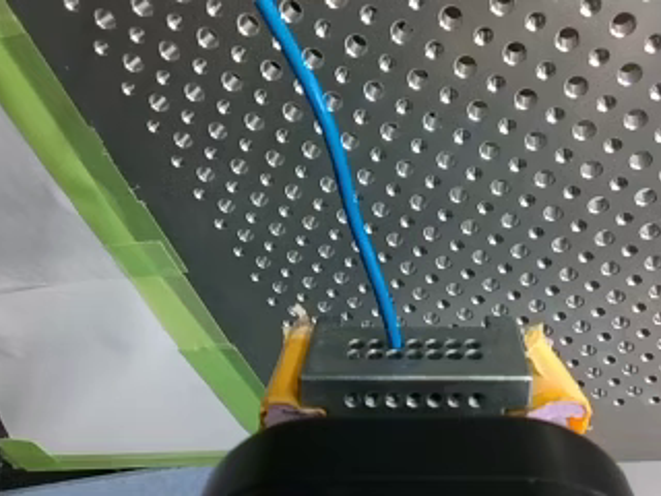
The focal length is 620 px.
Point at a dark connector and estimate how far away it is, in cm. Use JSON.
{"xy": [418, 362], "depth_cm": 10.9}
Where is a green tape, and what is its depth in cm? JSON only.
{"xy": [96, 207], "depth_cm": 34.1}
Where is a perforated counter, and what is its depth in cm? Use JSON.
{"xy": [633, 207], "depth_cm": 28.4}
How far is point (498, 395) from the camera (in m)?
0.11
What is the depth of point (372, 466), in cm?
8.2
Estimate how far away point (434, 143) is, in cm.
27.8
